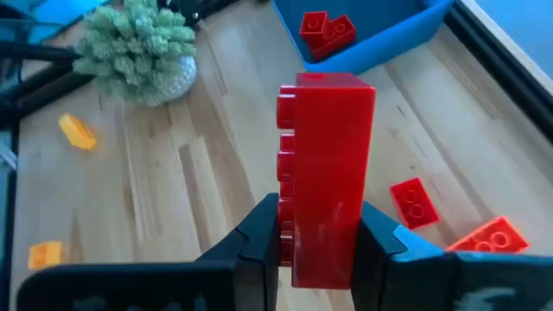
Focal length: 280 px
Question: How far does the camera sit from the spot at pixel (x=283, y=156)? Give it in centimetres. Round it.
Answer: 8 centimeters

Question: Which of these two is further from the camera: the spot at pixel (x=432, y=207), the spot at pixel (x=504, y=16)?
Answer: the spot at pixel (x=504, y=16)

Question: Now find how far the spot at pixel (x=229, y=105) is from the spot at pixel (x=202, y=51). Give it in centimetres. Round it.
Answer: 13 centimeters

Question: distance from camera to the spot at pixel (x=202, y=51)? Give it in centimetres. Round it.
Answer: 46 centimeters

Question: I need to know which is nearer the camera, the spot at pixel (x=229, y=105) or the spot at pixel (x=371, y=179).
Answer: the spot at pixel (x=371, y=179)

